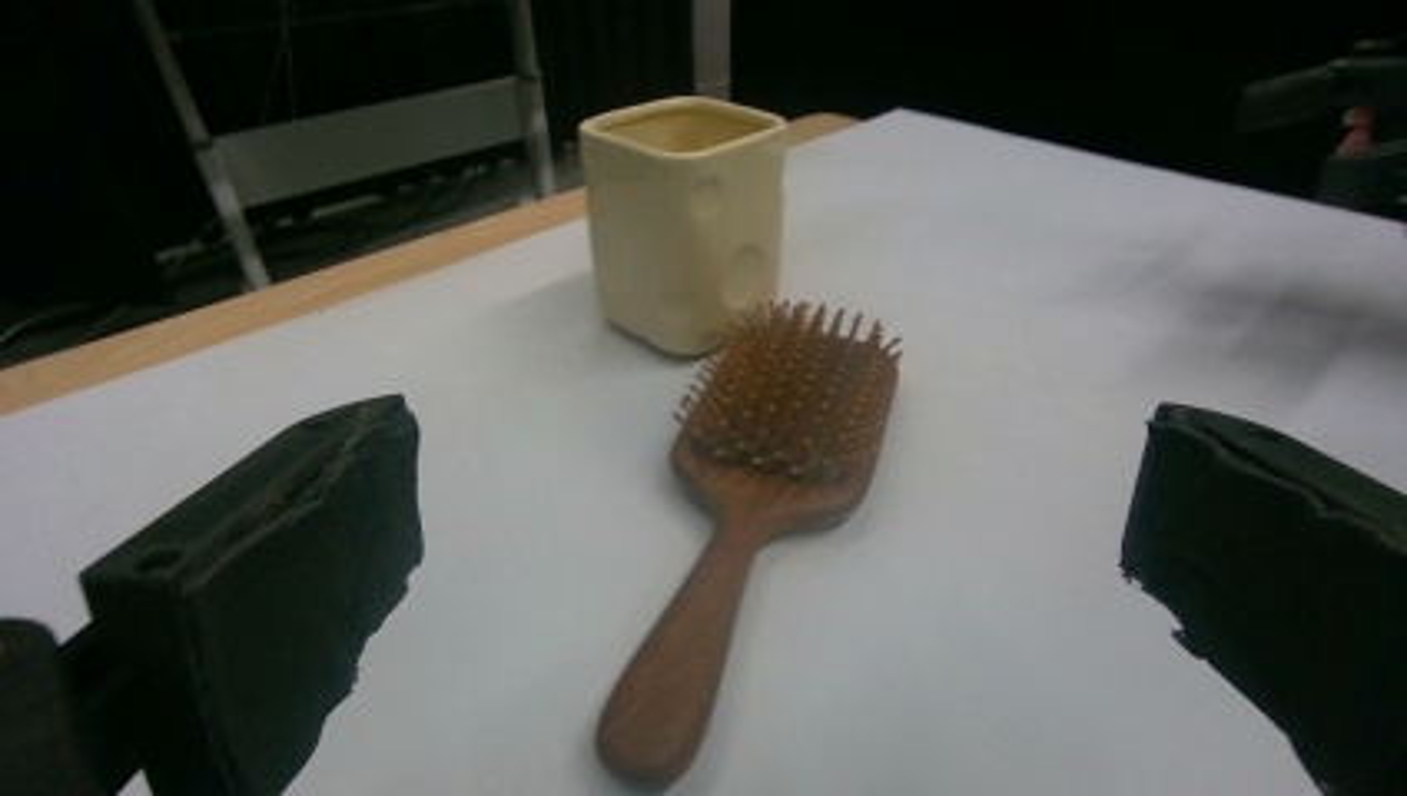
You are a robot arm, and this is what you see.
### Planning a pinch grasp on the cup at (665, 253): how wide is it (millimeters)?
Approximately 98 millimeters.

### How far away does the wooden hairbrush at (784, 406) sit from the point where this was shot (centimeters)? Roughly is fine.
About 30 centimeters from the camera.

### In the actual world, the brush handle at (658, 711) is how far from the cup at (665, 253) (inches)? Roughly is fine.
The distance is about 8 inches.

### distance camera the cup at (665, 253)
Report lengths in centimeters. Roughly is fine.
Its depth is about 34 centimeters.

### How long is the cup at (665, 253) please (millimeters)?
close to 139 millimeters

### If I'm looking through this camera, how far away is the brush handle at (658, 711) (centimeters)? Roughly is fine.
Roughly 21 centimeters.

